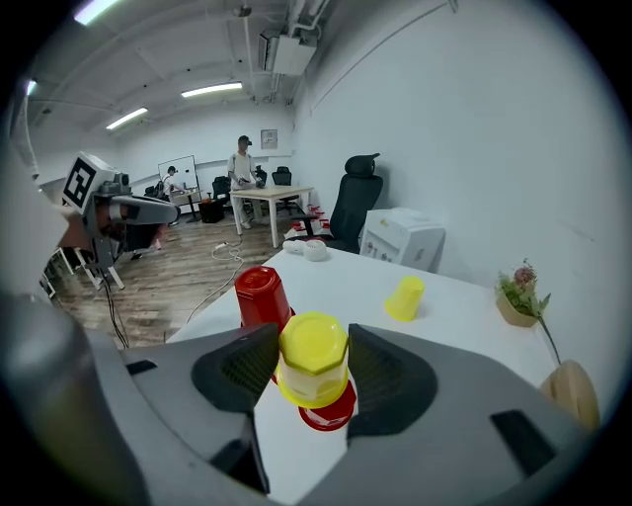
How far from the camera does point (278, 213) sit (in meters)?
3.51

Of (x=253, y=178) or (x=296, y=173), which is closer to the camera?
(x=253, y=178)

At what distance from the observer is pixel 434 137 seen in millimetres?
530

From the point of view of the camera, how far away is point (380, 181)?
794 mm

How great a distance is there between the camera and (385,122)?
0.80 meters

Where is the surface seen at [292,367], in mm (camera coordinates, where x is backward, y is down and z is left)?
(-84, 78, 15)

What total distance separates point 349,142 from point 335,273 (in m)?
1.46

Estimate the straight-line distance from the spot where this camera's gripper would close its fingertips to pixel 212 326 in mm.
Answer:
260

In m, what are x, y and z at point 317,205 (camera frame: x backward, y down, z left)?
(-2.481, -0.769, -0.028)

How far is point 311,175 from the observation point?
2592mm

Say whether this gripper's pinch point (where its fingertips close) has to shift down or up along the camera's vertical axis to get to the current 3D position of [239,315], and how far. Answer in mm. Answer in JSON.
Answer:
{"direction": "down", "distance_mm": 83}

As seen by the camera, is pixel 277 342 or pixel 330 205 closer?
pixel 277 342

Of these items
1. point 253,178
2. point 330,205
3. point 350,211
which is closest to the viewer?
point 350,211

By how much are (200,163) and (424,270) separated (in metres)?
5.39

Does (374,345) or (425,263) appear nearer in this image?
(374,345)

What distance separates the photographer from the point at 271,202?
1.80 metres

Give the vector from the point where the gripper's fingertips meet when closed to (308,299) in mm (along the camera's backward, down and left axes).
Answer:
(-217, 58, 9)

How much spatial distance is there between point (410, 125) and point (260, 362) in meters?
1.13

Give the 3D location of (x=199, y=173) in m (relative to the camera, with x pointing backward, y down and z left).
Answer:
(-3.453, -2.256, 3.402)

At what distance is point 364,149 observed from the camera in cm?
108.8

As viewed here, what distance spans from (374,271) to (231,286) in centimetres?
145.8

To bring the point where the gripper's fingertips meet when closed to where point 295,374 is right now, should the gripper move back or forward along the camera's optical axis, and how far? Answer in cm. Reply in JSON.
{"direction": "back", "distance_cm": 2.0}

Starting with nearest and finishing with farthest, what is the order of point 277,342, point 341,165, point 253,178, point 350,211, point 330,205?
point 277,342, point 350,211, point 341,165, point 330,205, point 253,178

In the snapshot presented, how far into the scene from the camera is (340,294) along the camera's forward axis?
13.39 inches

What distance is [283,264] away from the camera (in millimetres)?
440

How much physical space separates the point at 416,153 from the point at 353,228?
62.1 cm

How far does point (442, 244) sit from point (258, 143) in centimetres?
476.1
